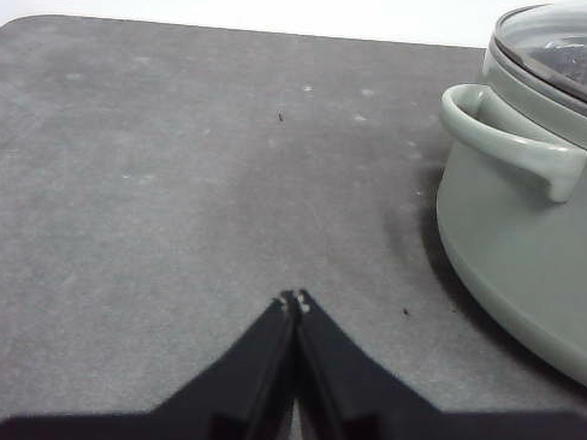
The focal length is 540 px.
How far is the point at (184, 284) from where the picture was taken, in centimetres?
31.3 centimetres

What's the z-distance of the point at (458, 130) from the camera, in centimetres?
23.4 centimetres

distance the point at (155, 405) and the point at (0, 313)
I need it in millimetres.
103 millimetres

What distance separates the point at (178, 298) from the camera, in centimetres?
30.2 centimetres

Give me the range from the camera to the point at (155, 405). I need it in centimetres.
24.6 centimetres

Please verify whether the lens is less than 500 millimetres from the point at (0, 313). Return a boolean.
true

